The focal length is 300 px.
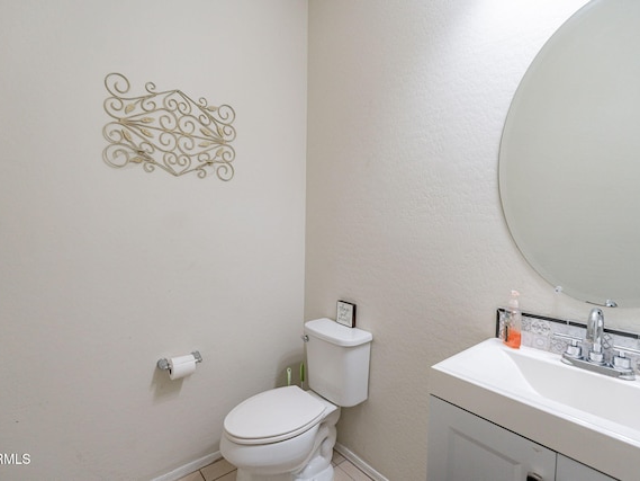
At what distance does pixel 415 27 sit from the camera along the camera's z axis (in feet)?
4.41

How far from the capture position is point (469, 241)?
1.19 meters

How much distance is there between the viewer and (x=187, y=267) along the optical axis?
60.7 inches

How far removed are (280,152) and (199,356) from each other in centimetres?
126

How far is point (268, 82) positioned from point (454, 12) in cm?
102

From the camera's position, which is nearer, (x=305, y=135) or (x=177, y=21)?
(x=177, y=21)

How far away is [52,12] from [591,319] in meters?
2.18

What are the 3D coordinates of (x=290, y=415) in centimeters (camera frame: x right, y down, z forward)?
(-14, 80, 137)

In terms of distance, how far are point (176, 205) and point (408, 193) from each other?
115 cm

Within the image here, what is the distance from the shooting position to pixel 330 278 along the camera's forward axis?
1821 millimetres

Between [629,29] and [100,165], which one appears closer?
[629,29]

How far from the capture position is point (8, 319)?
3.67 ft

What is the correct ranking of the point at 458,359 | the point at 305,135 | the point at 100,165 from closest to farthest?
the point at 458,359, the point at 100,165, the point at 305,135

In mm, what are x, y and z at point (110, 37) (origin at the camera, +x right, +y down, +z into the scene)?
(-920, -887, 1271)

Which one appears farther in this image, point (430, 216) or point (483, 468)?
point (430, 216)

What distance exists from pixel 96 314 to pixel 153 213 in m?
0.52

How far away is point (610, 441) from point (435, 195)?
92 centimetres

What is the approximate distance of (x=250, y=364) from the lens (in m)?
1.80

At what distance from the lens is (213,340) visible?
1636 mm

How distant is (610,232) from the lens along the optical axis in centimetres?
92

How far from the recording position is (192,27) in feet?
4.87

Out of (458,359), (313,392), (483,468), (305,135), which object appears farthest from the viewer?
(305,135)

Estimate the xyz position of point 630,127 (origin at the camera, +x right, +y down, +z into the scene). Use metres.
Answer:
(0.88, -0.32, 0.88)
